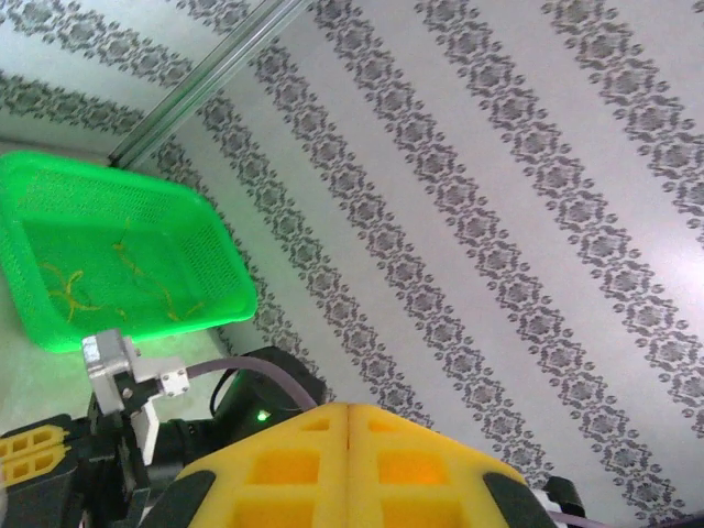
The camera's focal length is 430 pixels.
Query: How far into the scene is the surface at [422, 473], counting from the camera, in centimetres? A rough figure will do. Spell it out.
Result: Seven centimetres
Query: Distance from the surface at [194, 199] to the surface at [332, 378], in centimetres? A rough figure will do. Spell it out.
Result: Forty-one centimetres
Query: Need the closer of the surface at [569, 208] and the surface at [332, 378] to the camera.
Result: The surface at [569, 208]
Query: Can you measure the surface at [386, 271] to the surface at [99, 78], in centimetres? A rough figure will do. Spell it out.
Result: Fifty-three centimetres
Query: what is distance of the surface at [119, 320] to the camera
Measure in centimetres. A rough figure will do. Spell it out.
Result: Sixty-one centimetres
Query: Is it more than 100 centimetres from the camera to the surface at [194, 199]?
Result: No
Query: Tell me the distance from the viewpoint to the surface at [99, 78]. Measure in centimetres. A rough figure will do. Spell it out.
Result: Sixty-five centimetres
